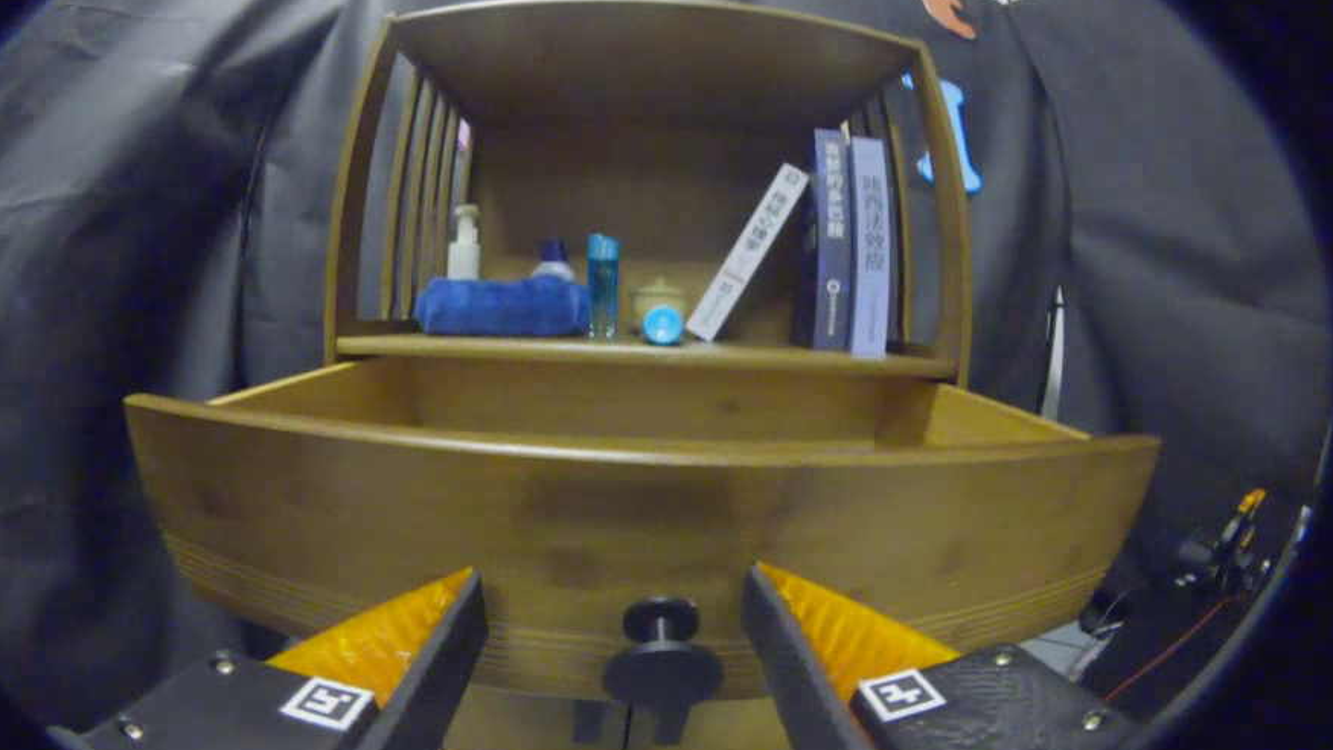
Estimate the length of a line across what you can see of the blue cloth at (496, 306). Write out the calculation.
True span ≈ 16.7 cm
Edge pixels: (416, 306), (587, 306)
Span in pixels = 587 − 416 = 171 px
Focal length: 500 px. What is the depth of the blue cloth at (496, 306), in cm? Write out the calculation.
Distance = focal length × true span ÷ span in pixels = 500 × 16.7 ÷ 171 = 48.8 cm
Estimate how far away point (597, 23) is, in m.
0.370
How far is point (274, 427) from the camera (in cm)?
15.1
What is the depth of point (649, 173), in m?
0.669
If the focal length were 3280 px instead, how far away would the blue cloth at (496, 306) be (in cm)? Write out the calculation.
Distance = focal length × true span ÷ span in pixels = 3280 × 16.7 ÷ 171 = 320.3 cm
